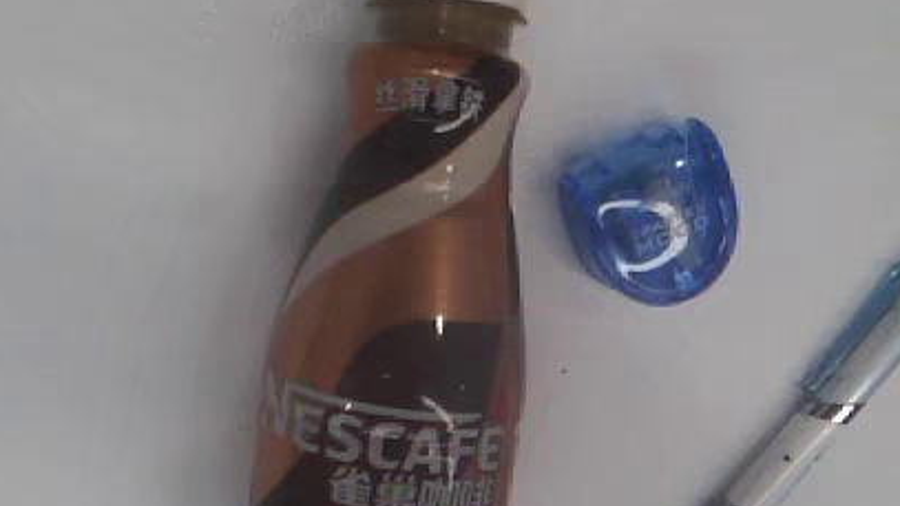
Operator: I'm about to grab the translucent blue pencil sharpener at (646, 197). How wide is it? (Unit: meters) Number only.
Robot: 0.037
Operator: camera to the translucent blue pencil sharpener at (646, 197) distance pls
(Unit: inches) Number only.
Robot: 9.6
